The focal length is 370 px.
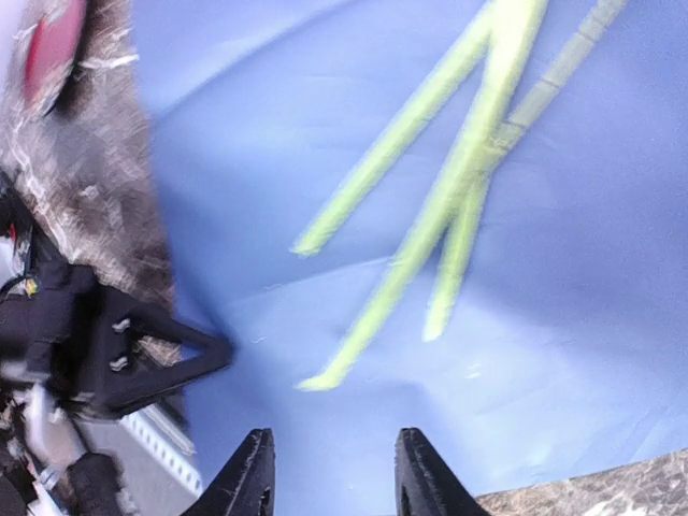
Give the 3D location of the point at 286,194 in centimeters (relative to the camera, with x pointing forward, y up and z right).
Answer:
(18.6, 3.3, -2.4)

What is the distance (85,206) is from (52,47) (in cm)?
19.6

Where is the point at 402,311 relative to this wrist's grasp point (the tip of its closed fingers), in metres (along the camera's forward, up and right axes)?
(0.077, 0.027, 0.032)

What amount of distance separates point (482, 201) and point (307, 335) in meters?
0.11

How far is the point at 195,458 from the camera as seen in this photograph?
26.4 cm

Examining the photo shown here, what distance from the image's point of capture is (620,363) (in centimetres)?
12.9

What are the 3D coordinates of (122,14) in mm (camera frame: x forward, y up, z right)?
(225, 203, -177)

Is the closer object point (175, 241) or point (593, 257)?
point (593, 257)

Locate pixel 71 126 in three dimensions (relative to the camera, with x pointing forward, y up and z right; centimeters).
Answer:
(27.4, 12.6, -25.1)

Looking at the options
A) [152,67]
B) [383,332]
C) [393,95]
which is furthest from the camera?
[152,67]

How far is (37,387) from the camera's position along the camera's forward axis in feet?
0.42

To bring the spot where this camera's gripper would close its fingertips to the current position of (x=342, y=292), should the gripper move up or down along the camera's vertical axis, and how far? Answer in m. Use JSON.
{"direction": "up", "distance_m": 0.035}

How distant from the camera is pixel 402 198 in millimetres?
161

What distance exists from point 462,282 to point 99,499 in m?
0.20

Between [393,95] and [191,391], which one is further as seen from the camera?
[191,391]

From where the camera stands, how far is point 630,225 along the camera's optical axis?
120 mm

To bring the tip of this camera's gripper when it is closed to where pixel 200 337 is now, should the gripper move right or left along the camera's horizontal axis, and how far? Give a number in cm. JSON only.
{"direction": "left", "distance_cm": 7.5}

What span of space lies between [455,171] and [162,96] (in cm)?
19.4

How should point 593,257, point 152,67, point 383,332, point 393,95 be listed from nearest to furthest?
point 593,257, point 393,95, point 383,332, point 152,67

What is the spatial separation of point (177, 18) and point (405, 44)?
0.16 meters

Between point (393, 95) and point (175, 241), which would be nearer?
point (393, 95)

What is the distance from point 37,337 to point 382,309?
16.3cm

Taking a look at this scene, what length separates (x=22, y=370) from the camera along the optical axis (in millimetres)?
129

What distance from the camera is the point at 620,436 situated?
0.13 metres

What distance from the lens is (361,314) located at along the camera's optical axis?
180mm

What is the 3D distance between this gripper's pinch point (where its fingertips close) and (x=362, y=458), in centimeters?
12.3

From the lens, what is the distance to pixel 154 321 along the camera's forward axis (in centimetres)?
18.2
